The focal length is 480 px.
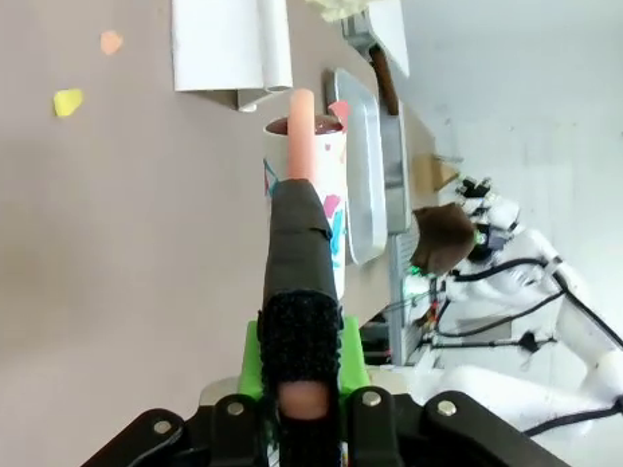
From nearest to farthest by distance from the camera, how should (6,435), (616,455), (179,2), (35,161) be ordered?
(6,435)
(35,161)
(179,2)
(616,455)

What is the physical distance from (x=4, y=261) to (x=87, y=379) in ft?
0.359

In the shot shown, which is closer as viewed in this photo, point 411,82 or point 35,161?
point 35,161

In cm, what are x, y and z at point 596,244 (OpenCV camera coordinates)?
(234.7, 10.0, 352.5)

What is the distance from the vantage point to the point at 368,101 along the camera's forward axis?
1071 millimetres

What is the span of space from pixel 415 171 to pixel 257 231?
188.0cm

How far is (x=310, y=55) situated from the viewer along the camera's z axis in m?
0.775

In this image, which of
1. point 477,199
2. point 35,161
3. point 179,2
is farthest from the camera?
point 477,199

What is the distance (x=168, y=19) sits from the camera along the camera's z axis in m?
0.419

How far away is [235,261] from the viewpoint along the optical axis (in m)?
0.525

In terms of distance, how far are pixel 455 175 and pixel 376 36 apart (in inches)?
49.28

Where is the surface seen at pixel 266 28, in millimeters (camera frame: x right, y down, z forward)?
(-42, -198, 439)

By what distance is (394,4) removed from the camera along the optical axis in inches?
64.72

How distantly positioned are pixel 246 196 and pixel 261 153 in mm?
68

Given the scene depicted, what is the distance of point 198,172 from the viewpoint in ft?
1.520

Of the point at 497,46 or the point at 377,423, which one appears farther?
the point at 497,46

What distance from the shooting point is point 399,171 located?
2298 mm

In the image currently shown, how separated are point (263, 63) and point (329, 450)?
0.395 meters

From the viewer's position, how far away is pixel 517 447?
0.300 ft

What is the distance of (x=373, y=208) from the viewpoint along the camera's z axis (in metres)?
1.087

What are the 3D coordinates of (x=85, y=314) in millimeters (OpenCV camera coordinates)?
(-162, 59, 319)

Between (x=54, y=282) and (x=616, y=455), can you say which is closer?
(x=54, y=282)

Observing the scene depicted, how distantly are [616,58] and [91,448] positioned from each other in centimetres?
437.3
